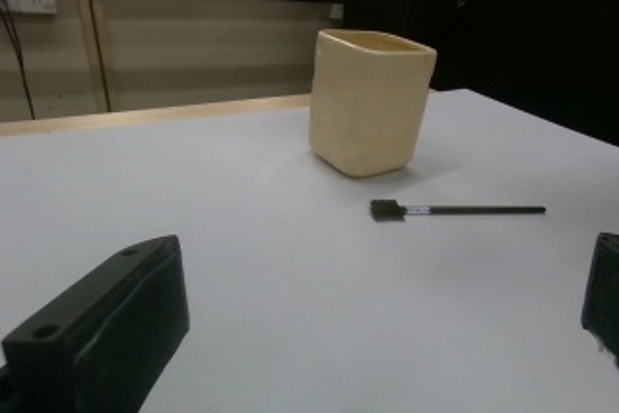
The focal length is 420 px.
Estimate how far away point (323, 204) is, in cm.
33.3
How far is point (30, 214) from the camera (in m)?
0.275
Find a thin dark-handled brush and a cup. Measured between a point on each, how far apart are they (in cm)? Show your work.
Thin dark-handled brush: pixel (385, 208), depth ≈ 33.3 cm
Cup: pixel (373, 64), depth ≈ 31.8 cm
Offset across the image ≈ 10.8 cm
Depth offset = 33.3 − 31.8 = 1.5 cm
Straight-line distance = √(offset across the image² + depth offset²) = √(10.8² + 1.5²) = 10.9 cm
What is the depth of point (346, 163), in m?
0.365
